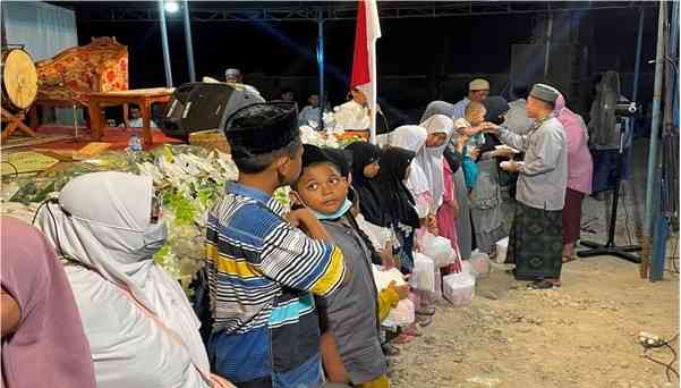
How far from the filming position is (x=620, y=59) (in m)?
13.2

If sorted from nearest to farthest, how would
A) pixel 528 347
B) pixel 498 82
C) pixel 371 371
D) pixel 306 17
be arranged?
pixel 371 371 < pixel 528 347 < pixel 306 17 < pixel 498 82

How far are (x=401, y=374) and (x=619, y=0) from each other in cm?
785

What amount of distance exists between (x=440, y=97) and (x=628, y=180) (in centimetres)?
527

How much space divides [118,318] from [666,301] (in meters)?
4.64

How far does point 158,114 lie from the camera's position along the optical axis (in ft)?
15.3

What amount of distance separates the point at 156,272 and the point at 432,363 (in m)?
2.58

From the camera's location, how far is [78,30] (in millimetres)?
12883

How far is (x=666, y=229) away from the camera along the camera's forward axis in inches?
203

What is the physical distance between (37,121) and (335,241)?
3858mm

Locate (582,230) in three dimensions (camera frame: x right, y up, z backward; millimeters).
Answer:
(2677, -407, -6906)

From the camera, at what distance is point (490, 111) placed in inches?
265

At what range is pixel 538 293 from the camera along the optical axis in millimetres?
5117

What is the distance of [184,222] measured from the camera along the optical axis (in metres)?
2.52

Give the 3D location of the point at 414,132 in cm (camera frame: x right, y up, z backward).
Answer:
(49, 41, -418)

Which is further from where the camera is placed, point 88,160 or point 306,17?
point 306,17

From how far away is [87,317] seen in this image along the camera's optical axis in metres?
1.38

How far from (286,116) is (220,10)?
9869 mm

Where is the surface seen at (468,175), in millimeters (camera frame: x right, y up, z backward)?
(1095, 160, -5352)

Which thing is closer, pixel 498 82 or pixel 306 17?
pixel 306 17

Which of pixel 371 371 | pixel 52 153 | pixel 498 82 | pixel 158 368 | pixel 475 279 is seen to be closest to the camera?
pixel 158 368

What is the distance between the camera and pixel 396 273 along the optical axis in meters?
3.19

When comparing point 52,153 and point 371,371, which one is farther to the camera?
point 52,153
